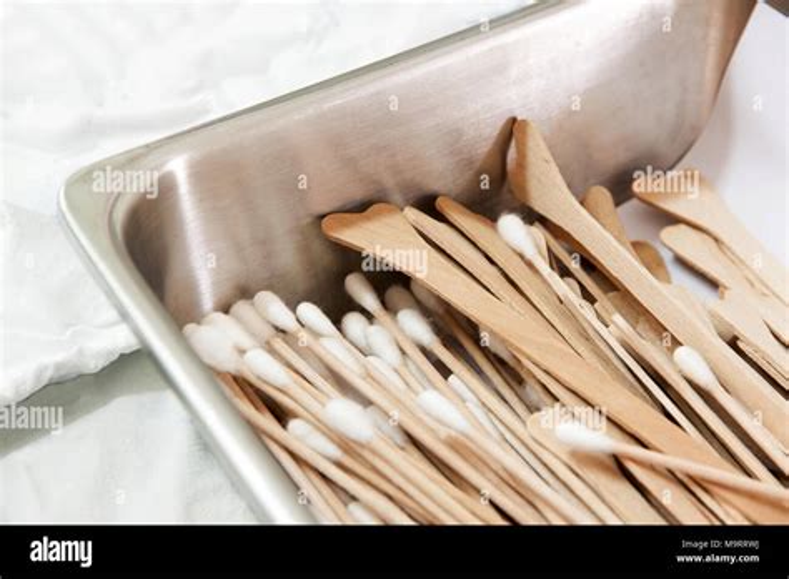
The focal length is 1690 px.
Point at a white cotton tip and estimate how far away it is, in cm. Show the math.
Pixel: (583, 438)
Edges: (555, 428), (613, 448)
Size in pixels = √((613 - 555)² + (448 - 428)²) = 61 px
Real size ≈ 1.4 cm
Distance from the camera = focal length × real size / size in pixels = 1690 × 1.4 / 61 = 38.8 cm
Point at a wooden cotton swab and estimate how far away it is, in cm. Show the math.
Pixel: (421, 431)
Edges: (305, 335), (533, 521)
Size in pixels = √((533 - 305)² + (521 - 335)²) = 294 px
Real size ≈ 6.7 cm
Distance from the camera = focal length × real size / size in pixels = 1690 × 6.7 / 294 = 38.5 cm
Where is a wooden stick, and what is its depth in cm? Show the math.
Pixel: (515, 330)
Edges: (335, 213), (774, 516)
Size in pixels = √((774 - 335)² + (516 - 213)²) = 533 px
Real size ≈ 13.3 cm
Distance from the camera = focal length × real size / size in pixels = 1690 × 13.3 / 533 = 42.2 cm
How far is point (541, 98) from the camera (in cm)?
46.8
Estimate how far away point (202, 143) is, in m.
0.425
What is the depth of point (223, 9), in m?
0.542
